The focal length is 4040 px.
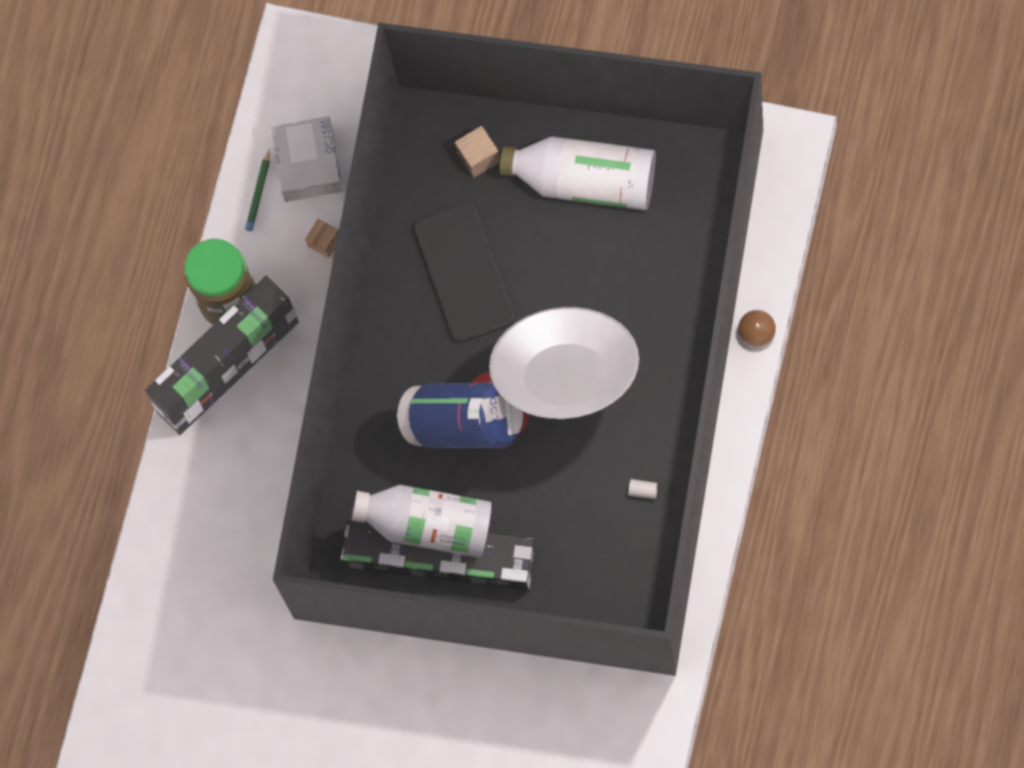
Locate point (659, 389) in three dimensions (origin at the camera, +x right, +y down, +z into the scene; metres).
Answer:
(0.154, 0.006, 4.221)

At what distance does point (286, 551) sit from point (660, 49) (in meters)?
1.199

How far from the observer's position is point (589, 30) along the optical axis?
5.022m

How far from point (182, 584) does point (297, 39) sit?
614 millimetres

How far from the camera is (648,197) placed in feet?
13.968

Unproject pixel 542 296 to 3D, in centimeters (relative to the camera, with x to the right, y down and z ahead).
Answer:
(3.2, -9.2, 426.0)

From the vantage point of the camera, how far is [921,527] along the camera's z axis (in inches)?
189.33

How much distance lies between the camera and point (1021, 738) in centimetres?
472.7

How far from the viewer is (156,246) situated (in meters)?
4.983

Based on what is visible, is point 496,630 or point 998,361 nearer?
point 496,630

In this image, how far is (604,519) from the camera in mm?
4185

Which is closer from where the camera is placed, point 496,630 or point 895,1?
point 496,630

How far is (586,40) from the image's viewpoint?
501.9cm

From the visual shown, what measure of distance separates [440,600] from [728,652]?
85.4cm

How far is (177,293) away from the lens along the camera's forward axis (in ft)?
16.284

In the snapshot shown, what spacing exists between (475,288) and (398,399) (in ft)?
0.470

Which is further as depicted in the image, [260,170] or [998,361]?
[998,361]
